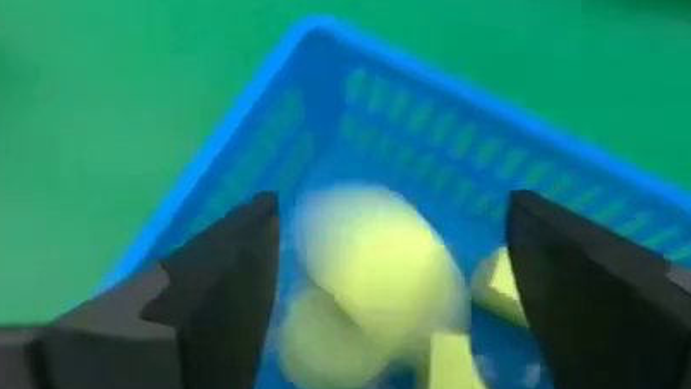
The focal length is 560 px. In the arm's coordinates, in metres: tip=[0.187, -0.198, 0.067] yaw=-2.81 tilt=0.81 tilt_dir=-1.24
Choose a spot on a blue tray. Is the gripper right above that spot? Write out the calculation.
Blue tray: pixel (299, 79)
Where the gripper would land: (368, 277)
Offset right in the picture ≈ -0.020 m
Offset up in the picture ≈ 0.043 m
Picture right, in the arm's axes = (cos(yaw), sin(yaw)) = (cos(-2.81), sin(-2.81)) = (-0.946, -0.326)
Picture up, in the arm's axes = (-sin(yaw), cos(yaw)) = (0.326, -0.946)
Move = offset right × picture right + offset up × picture up = -0.020 × (-0.946, -0.326) + 0.043 × (0.326, -0.946) = (0.033, -0.034) m
Goal = tip + move = (0.187, -0.198) + (0.033, -0.034) = (0.220, -0.232) m
Length of the move = √(0.033² + (-0.034)²) = 0.047 m
Lined up (within 0.02 m)? 0.047 ≥ 0.02, so no
